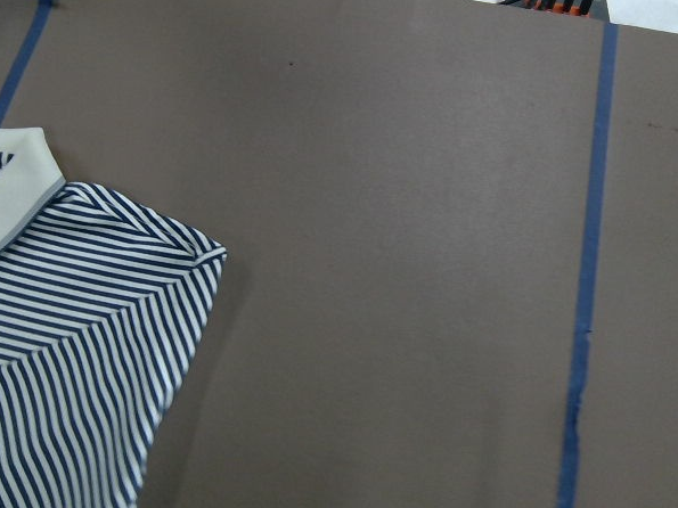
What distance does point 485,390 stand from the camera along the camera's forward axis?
30.6 cm

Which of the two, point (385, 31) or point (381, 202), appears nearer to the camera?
point (381, 202)

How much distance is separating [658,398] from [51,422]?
348 millimetres

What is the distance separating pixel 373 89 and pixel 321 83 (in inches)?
1.40

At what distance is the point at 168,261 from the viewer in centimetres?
32.3

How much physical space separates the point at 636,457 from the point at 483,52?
27.3 centimetres

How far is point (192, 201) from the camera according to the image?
0.341m

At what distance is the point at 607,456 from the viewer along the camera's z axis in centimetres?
29.5

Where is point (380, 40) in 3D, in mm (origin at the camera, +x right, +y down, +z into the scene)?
(29, -151, 373)

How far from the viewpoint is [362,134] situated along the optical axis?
13.87 inches

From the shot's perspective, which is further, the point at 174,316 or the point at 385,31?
the point at 385,31

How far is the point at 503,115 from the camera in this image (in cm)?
35.6

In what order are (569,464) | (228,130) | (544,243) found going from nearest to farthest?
(569,464) < (544,243) < (228,130)

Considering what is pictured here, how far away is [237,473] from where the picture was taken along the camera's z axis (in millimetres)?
295

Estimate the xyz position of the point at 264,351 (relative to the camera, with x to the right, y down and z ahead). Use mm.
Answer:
(-44, 58, 314)

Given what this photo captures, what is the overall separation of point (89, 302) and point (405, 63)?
0.856 feet

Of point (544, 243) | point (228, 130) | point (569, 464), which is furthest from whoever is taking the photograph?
point (228, 130)

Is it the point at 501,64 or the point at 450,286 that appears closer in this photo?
the point at 450,286

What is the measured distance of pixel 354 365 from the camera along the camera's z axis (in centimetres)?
31.0

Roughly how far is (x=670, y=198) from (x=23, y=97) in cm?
43.9

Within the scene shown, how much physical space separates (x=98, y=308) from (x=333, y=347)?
0.476 feet

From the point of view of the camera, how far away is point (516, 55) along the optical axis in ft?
1.209

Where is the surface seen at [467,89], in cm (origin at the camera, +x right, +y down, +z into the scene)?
(8.8, -11.3, 36.1)
